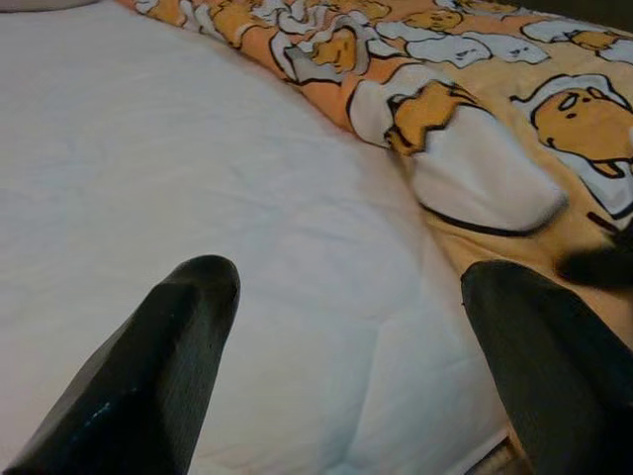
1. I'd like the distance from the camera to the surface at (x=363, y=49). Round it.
The distance from the camera to the surface at (x=363, y=49) is 46 centimetres.
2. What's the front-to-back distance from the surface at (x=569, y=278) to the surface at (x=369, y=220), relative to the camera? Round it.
The extra depth of the surface at (x=369, y=220) over the surface at (x=569, y=278) is 7 centimetres.
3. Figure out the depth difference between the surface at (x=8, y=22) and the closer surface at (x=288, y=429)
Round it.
The depth of the surface at (x=8, y=22) exceeds that of the surface at (x=288, y=429) by 55 centimetres.
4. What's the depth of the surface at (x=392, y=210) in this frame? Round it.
The surface at (x=392, y=210) appears at a camera distance of 33 centimetres.
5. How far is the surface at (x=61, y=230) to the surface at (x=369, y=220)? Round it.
The direct distance between the surface at (x=61, y=230) and the surface at (x=369, y=220) works out to 25 centimetres.
